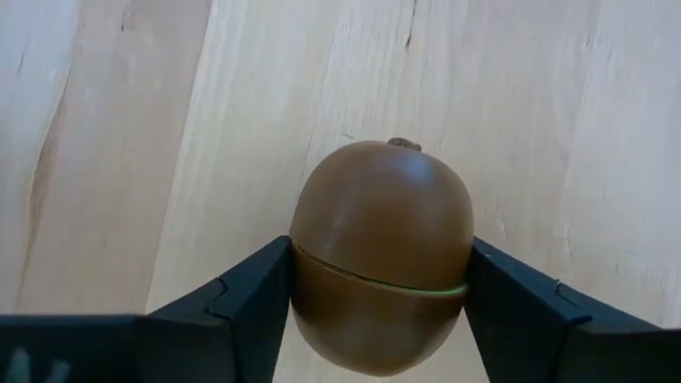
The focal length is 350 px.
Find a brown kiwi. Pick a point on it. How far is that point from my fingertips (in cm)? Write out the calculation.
Where the fingertips would meet: pixel (375, 255), depth ≈ 11.0 cm
Brown kiwi: pixel (380, 261), depth ≈ 8.5 cm
Ahead = object depth - fingertip depth = 8.5 - 11.0 = -2.5 cm
Right of the fingertips ≈ -0.1 cm
Down from the fingertips ≈ -0.3 cm
Total distance = √(ahead² + right² + down²) = √((-2.5)² + (-0.1)² + (-0.3)²) = 2.5 cm
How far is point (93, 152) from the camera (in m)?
0.125
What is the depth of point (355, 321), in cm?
8.6
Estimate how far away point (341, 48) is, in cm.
12.5
